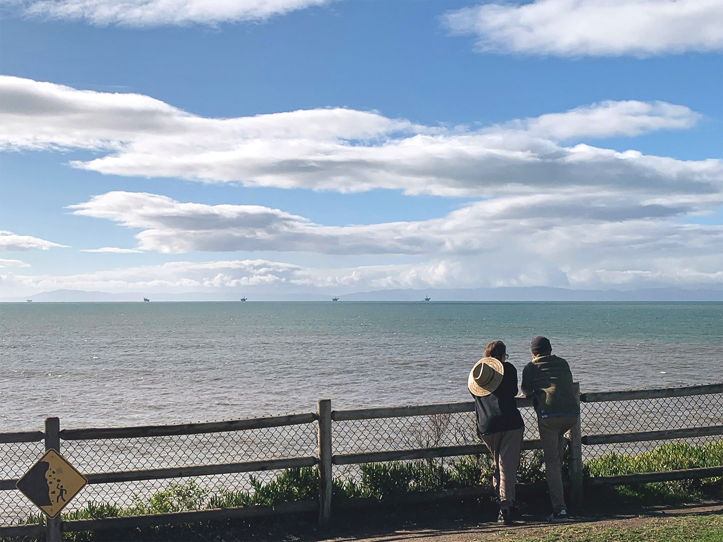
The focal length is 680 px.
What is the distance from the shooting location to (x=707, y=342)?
208ft

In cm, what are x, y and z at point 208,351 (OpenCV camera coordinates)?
(-1293, 676, 5734)

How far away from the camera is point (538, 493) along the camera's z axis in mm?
7891

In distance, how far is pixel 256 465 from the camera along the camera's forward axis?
23.7ft

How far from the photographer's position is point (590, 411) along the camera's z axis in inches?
760

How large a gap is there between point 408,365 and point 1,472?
28.6m

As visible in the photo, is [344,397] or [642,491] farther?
[344,397]

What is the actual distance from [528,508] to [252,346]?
55.9m

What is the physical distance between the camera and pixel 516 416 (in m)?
7.21

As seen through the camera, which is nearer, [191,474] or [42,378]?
[191,474]

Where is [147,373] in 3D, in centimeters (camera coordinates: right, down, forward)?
(-1245, 594, 3947)

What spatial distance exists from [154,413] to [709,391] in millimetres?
19984

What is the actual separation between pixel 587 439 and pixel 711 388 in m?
1.84

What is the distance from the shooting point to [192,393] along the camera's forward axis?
97.3 ft

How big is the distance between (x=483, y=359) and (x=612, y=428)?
1062 centimetres

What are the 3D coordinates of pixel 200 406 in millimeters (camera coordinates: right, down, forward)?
(-6058, 5093, 25547)

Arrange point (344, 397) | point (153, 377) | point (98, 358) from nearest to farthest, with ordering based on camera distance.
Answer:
point (344, 397) → point (153, 377) → point (98, 358)

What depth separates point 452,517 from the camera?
25.0 feet

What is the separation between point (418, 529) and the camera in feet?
23.9

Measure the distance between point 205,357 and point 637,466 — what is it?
44345mm

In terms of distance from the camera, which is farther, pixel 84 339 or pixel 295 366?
pixel 84 339

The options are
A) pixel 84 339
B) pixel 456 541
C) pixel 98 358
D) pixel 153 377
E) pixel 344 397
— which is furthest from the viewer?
pixel 84 339

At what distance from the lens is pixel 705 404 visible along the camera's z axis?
19984mm
